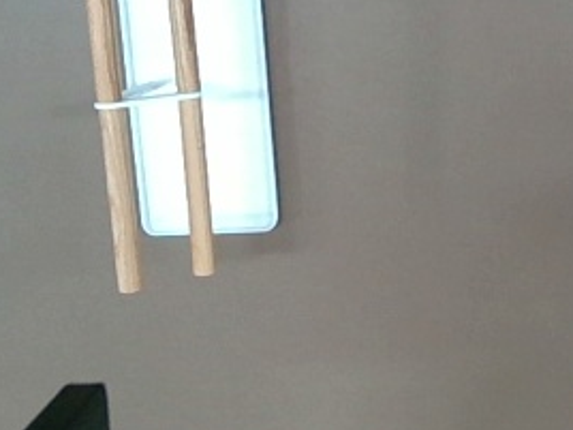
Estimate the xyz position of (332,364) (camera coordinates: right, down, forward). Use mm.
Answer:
(38, 118, 676)

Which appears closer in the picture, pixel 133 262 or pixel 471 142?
pixel 133 262

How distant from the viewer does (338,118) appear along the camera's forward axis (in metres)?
0.63

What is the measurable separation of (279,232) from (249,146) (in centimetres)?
7.1

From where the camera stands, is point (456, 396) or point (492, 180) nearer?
point (492, 180)

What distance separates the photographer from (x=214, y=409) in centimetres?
70.3

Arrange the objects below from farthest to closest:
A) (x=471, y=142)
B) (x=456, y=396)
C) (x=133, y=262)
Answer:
(x=456, y=396) → (x=471, y=142) → (x=133, y=262)

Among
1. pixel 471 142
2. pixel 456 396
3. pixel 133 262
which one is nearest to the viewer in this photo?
pixel 133 262

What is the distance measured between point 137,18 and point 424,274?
0.960 ft

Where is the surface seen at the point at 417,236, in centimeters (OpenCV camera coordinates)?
(10.2, 1.6, 63.8)

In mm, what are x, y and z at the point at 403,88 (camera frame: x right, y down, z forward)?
(88, -95, 612)

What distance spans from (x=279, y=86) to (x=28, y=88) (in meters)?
0.20

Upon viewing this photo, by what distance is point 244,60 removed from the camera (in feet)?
2.05

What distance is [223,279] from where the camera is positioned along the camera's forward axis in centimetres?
67.5

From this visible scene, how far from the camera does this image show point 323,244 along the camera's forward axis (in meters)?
0.65

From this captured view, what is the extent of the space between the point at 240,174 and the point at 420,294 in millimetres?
167

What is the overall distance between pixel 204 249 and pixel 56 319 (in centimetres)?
20.2

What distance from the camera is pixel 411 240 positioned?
64.0cm

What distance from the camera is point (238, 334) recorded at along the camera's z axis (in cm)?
68.4

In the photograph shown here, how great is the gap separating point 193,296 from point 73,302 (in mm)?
98

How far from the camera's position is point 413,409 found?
2.209 feet

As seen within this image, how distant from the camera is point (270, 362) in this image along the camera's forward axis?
68.5 cm

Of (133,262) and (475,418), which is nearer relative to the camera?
(133,262)
